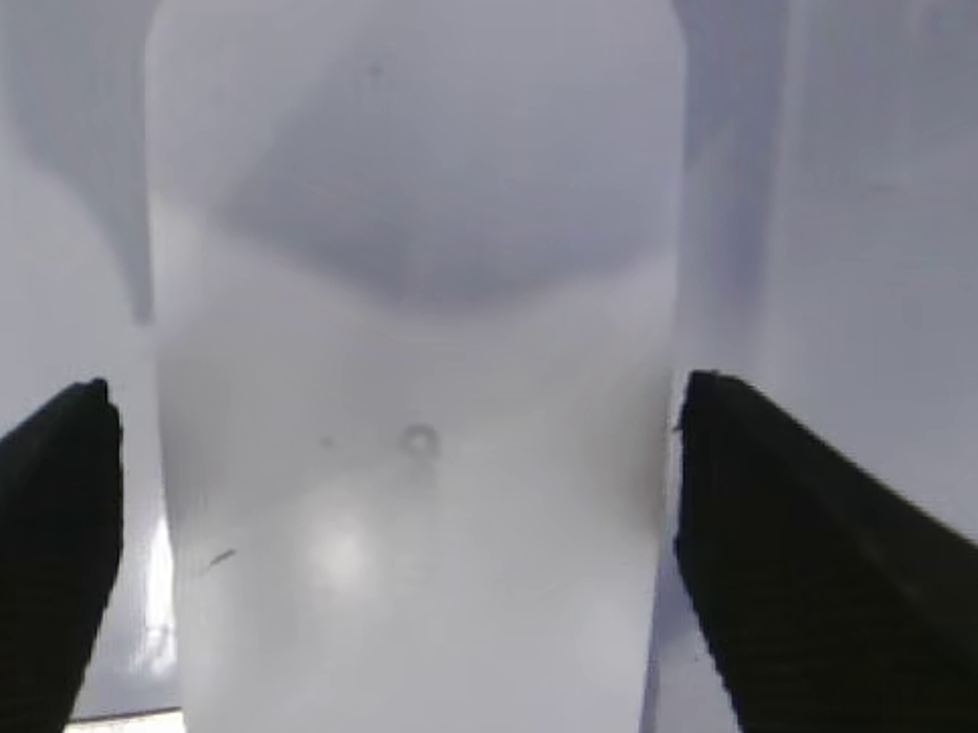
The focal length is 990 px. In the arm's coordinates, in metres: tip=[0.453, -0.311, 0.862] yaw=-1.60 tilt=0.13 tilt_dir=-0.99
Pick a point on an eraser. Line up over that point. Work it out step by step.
Eraser: at (413, 307)
Going straight down, the gripper lands at: (399, 439)
Gap right in the picture ≈ 0.002 m
Gap up in the picture ≈ 0.016 m
Picture right, in the arm's axes = (cos(yaw), sin(yaw)) = (cos(-1.60), sin(-1.60)) = (-0.029, -1.000)
Picture up, in the arm's axes = (-sin(yaw), cos(yaw)) = (1.000, -0.029)
Move = gap right · picture right + gap up · picture up = 0.002 · (-0.029, -1.000) + 0.016 · (1.000, -0.029) = (0.016, -0.002) m
Goal = tip + move = (0.453, -0.311) + (0.016, -0.002) = (0.469, -0.313) m
Distance to move = √(0.016² + (-0.002)²) = 0.016 m
Lined up before moving (within 0.02 m)? 0.016 < 0.02, so yes
